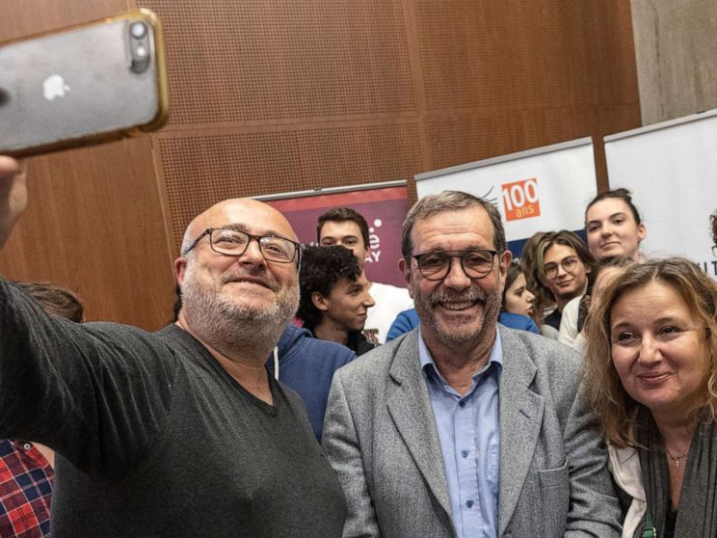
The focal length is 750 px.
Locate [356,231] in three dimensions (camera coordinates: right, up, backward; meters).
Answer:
(-0.01, 0.22, -4.38)

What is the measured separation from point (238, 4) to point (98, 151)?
63.9 inches

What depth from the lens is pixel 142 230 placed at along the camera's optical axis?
5.57 meters

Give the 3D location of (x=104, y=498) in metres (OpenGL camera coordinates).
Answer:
(-0.44, -0.40, -1.34)

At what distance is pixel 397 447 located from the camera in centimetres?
200

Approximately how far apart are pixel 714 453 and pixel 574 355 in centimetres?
51

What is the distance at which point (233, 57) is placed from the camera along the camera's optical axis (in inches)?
234

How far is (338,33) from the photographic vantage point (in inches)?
249

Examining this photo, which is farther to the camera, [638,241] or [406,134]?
[406,134]

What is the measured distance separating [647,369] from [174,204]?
4.47 meters

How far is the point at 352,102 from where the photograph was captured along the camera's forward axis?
20.9ft

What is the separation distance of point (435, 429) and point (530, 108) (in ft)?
18.0

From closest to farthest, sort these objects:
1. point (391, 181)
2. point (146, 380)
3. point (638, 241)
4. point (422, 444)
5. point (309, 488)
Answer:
1. point (146, 380)
2. point (309, 488)
3. point (422, 444)
4. point (638, 241)
5. point (391, 181)

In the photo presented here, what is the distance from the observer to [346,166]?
20.9ft

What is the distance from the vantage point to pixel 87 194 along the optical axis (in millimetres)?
5415

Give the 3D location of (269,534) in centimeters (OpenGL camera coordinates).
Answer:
(-18, -53, -152)

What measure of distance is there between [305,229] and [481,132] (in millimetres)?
2132

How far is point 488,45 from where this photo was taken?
6.81 metres

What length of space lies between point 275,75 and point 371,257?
1.69 metres

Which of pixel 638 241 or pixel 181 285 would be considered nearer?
pixel 181 285

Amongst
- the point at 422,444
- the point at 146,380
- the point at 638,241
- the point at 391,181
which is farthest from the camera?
the point at 391,181

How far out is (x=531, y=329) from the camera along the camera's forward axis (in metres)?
3.11

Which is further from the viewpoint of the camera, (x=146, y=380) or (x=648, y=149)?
(x=648, y=149)
